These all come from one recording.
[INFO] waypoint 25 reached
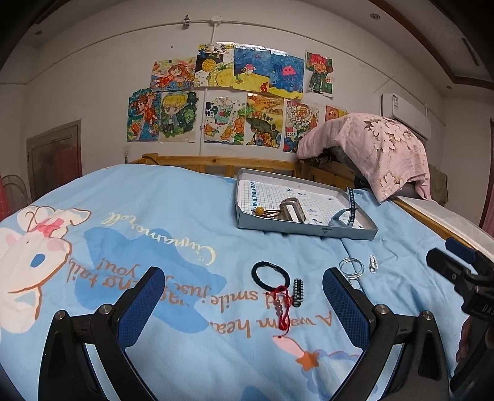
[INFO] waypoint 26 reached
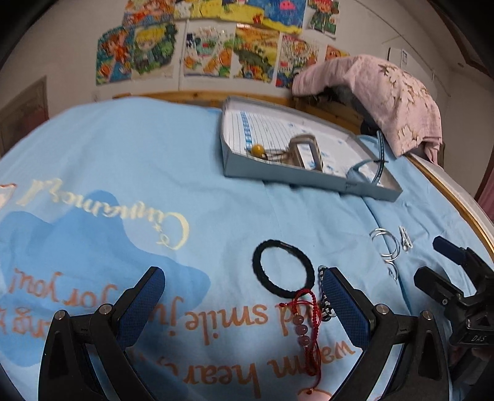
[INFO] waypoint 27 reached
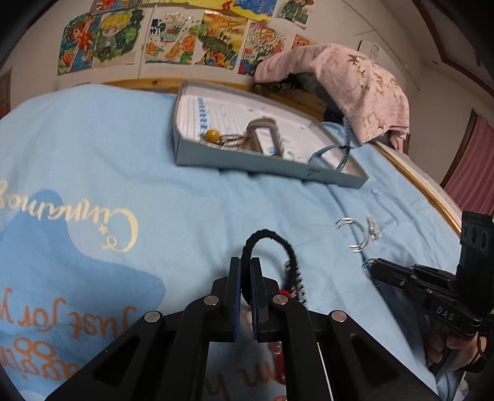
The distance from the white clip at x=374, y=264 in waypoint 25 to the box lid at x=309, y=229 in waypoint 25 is 15.2 centimeters.
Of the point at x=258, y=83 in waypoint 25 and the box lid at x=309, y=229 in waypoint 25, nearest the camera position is the box lid at x=309, y=229 in waypoint 25.
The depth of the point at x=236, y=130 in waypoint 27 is 28.4 centimeters.
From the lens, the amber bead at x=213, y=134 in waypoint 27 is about 21.4 centimeters away.
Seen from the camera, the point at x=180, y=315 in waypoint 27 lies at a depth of 7.7 centimeters.
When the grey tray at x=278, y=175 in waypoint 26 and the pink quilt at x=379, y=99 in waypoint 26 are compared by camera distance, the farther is the pink quilt.
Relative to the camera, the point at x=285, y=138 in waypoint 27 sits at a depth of 34.3 centimeters.
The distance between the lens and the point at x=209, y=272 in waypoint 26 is 14.7 centimeters.
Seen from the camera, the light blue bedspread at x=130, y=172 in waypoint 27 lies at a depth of 16.1 centimeters.
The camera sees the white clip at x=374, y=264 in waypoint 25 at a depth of 29.1 centimeters.
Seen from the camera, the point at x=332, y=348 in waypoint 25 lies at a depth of 14.3 centimeters.
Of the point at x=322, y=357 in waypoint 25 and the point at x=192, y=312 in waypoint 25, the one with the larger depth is the point at x=192, y=312 in waypoint 25.
